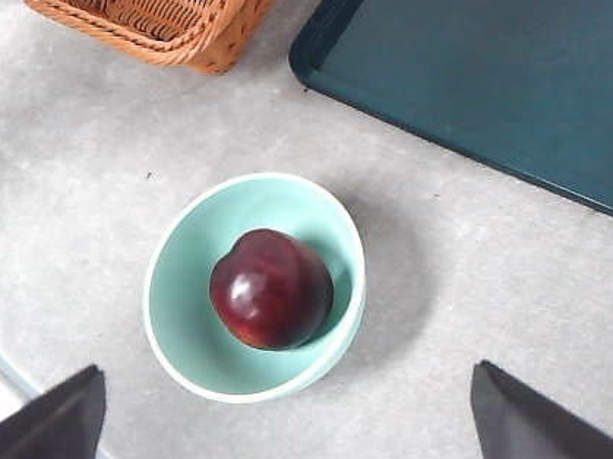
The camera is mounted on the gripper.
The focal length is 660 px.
Depth of the surface at (562, 445) from the viewer?
Answer:
9 cm.
Depth of the dark tray located at (540, 53) from the viewer?
Answer:
38 cm.
Depth of the plum located at (272, 288) from the viewer?
Answer:
32 cm.
Depth of the teal bowl located at (176, 345) from the viewer?
Answer:
34 cm.
Depth of the surface at (487, 50) from the viewer?
Answer:
40 cm.
